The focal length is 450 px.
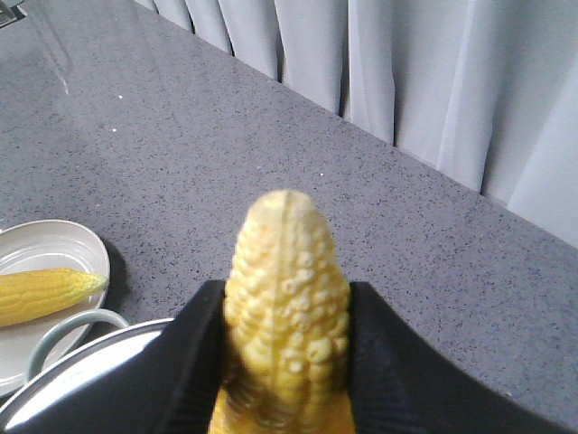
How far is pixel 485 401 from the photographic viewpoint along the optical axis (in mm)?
68

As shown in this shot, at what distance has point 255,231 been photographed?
104 mm

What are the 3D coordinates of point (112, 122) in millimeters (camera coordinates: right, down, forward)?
(-250, -118, 646)

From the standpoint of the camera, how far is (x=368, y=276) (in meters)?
0.42

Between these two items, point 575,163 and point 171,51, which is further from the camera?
point 171,51

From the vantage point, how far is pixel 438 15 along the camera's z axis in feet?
1.34

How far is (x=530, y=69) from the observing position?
361mm

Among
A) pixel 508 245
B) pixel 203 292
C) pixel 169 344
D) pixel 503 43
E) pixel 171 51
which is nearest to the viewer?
pixel 169 344

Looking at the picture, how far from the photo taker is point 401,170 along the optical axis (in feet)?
1.66

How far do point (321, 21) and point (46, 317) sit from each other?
0.42 m

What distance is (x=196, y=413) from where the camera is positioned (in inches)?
3.12

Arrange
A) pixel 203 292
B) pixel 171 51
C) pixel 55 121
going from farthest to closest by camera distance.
pixel 171 51, pixel 55 121, pixel 203 292

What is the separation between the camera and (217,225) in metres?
0.49

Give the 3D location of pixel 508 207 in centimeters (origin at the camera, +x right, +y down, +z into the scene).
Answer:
(21.9, 0.3, 44.8)

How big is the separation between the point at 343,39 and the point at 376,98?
8.0 cm

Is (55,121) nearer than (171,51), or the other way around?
(55,121)

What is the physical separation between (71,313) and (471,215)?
39.8 centimetres

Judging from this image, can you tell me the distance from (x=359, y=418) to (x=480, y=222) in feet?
1.30

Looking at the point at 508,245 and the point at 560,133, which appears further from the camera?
the point at 508,245

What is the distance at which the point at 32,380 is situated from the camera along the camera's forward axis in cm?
26.7

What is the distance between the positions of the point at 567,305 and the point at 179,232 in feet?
1.23

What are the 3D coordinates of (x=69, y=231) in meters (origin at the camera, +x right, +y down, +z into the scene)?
(-0.233, 0.029, 0.485)

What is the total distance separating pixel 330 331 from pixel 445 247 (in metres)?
0.36
